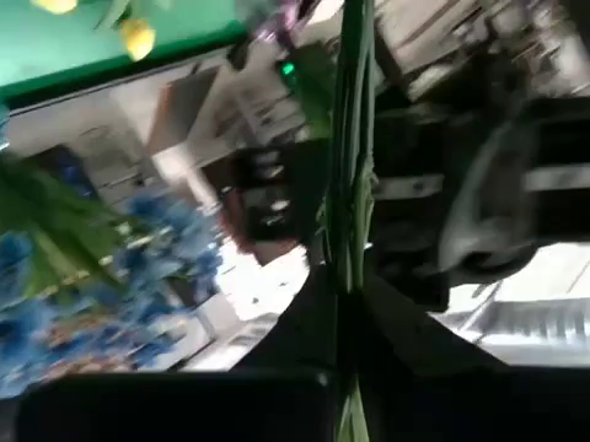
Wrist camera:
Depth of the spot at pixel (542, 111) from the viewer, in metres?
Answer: 0.17 m
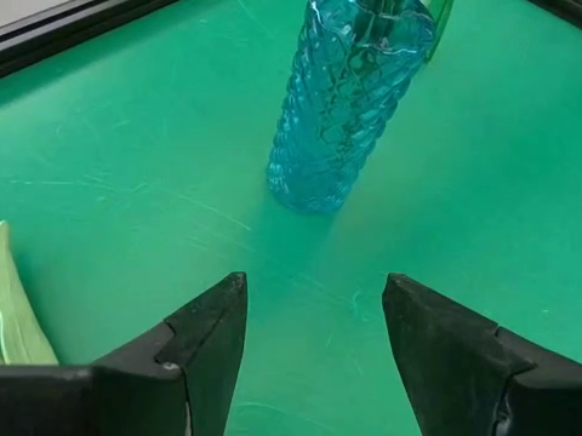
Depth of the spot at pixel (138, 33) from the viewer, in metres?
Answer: 0.29 m
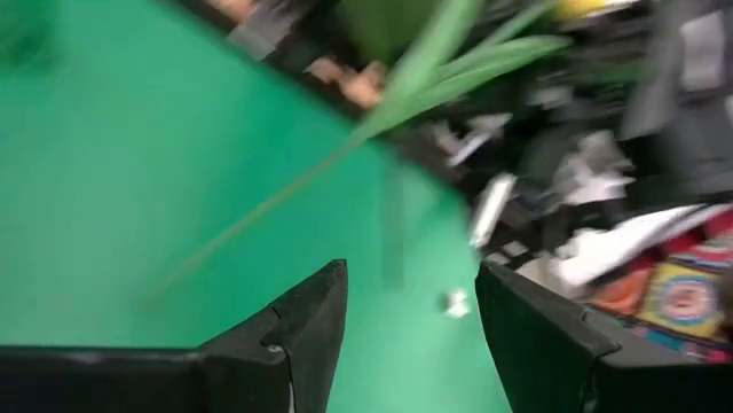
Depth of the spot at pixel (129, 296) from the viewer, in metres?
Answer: 0.22 m
